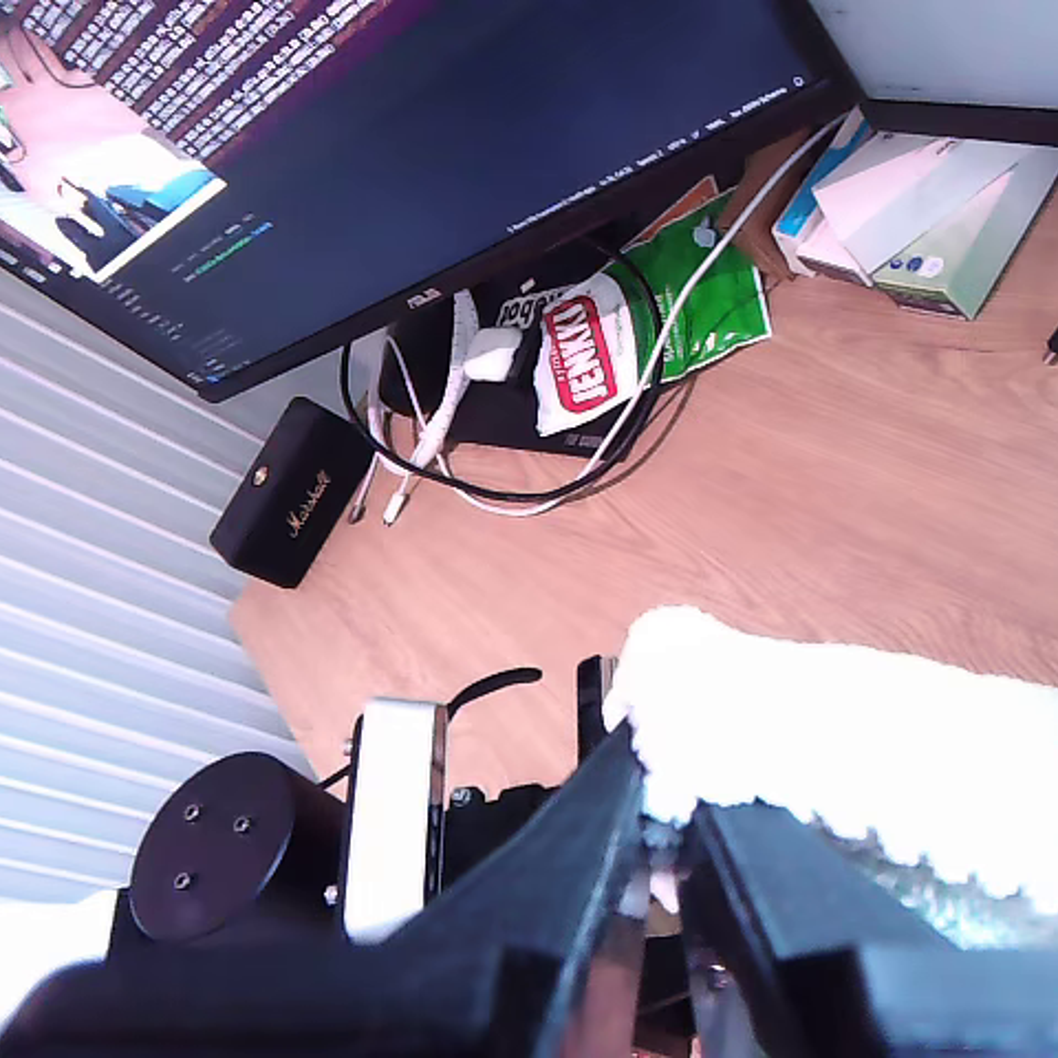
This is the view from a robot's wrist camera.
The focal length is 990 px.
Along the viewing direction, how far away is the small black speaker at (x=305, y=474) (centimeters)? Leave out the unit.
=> 87.2
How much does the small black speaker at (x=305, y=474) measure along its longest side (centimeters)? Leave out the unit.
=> 15.8
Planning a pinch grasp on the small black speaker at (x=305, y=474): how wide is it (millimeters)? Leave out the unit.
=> 88
